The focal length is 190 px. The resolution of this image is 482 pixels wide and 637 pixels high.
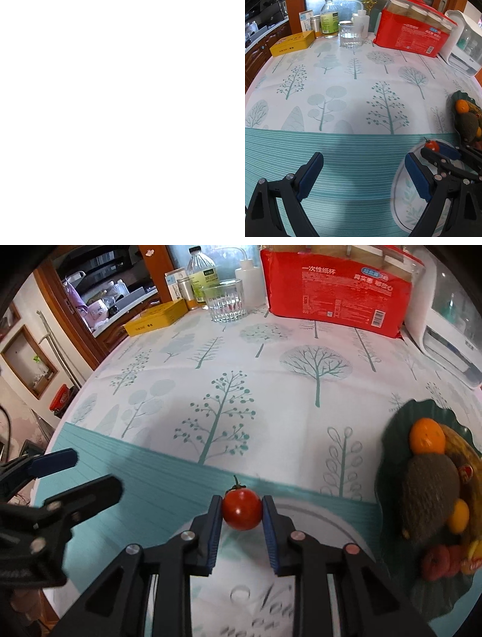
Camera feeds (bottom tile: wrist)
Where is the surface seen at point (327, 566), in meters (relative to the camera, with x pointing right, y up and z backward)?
(0.037, -0.049, -0.061)

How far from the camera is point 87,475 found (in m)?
0.189

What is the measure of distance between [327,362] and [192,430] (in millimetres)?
193

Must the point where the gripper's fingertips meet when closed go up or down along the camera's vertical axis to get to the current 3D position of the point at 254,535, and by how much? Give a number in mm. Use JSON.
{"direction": "down", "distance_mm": 28}

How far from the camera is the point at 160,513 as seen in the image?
152 mm

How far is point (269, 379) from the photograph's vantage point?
20.3 cm

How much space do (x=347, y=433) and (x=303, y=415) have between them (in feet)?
0.154

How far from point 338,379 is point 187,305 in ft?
1.543

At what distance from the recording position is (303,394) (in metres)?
0.185

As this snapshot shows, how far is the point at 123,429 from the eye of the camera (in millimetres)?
211

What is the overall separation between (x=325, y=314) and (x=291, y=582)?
1.302 ft

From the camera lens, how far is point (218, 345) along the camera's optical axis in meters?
0.260

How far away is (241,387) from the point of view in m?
0.204

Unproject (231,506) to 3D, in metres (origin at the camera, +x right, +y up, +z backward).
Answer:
(-0.006, -0.032, -0.108)

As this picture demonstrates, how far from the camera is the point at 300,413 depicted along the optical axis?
17.4 cm

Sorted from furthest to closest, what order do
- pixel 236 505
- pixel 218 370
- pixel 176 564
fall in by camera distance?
1. pixel 218 370
2. pixel 236 505
3. pixel 176 564

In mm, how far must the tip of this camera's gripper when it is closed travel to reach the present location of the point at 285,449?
62

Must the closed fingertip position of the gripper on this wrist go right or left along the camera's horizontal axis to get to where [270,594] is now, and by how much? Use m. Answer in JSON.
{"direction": "right", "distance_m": 0.021}

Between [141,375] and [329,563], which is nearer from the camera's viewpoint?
[329,563]

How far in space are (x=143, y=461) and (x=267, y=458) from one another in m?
0.131

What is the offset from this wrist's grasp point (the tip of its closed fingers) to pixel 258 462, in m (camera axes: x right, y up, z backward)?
(0.014, 0.028, -0.030)

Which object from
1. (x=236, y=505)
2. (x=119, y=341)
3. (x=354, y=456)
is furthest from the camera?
(x=119, y=341)

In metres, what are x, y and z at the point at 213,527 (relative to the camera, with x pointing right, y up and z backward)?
(-0.014, -0.038, -0.088)

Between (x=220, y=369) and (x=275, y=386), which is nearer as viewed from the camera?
(x=275, y=386)

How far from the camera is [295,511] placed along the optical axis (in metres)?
0.135

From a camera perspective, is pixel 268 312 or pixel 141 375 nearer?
pixel 141 375

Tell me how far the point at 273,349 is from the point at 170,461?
20.2 cm
